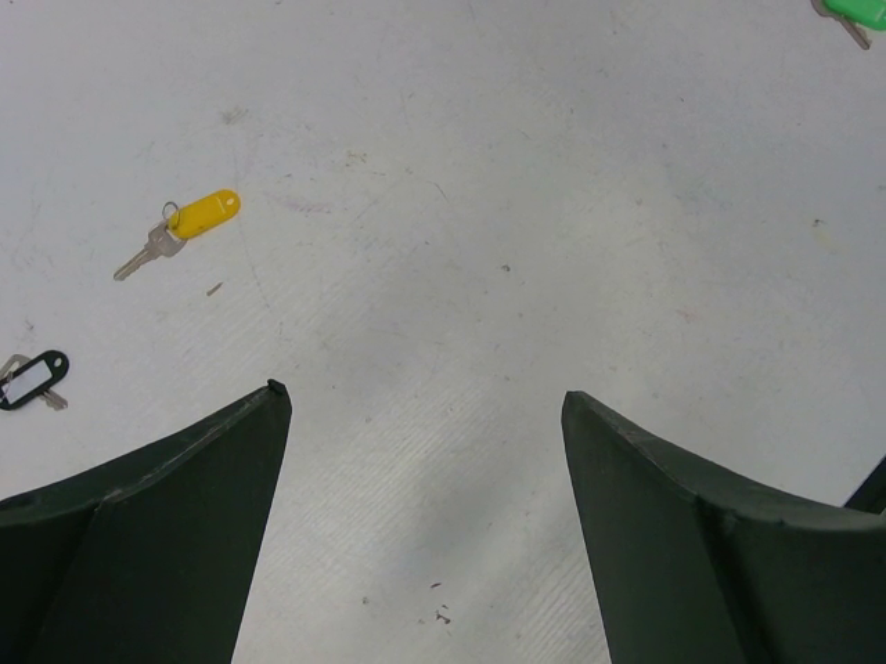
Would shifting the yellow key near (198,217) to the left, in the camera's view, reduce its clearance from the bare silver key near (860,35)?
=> No.
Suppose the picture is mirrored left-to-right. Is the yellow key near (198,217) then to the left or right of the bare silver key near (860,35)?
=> Right.
